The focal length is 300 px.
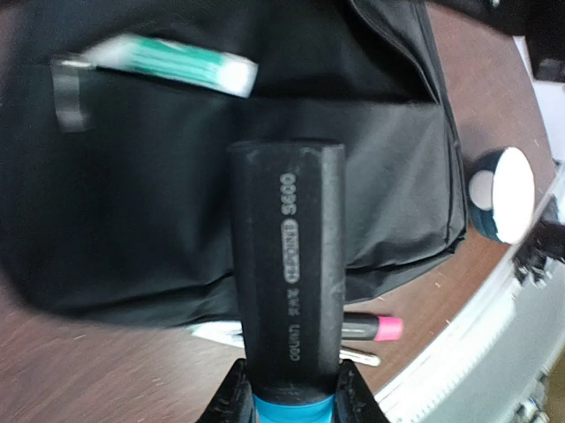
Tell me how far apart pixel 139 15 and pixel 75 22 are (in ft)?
0.108

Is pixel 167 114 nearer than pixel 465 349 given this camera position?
Yes

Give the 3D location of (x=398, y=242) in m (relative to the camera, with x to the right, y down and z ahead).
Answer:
(0.067, 0.014, 0.174)

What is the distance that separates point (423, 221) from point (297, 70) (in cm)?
11.6

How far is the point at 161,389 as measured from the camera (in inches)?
9.07

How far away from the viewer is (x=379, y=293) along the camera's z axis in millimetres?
179

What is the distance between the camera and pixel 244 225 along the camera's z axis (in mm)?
66

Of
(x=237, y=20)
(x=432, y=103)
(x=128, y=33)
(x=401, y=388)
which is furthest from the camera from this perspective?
(x=401, y=388)

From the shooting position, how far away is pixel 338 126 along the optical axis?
0.133m

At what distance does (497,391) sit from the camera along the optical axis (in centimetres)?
43.6

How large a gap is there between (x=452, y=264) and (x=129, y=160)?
0.359 metres

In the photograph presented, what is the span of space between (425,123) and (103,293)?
190mm

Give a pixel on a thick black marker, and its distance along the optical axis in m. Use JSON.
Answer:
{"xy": [287, 265], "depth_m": 0.067}

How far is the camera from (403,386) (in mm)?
332

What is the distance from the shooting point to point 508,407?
1.576ft

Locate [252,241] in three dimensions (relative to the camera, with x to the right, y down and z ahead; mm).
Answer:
(-9, 5, 67)

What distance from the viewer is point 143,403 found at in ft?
0.738

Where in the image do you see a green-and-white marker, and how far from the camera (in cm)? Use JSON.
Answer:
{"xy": [177, 66], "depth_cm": 11.9}

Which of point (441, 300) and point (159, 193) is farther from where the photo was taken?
point (441, 300)
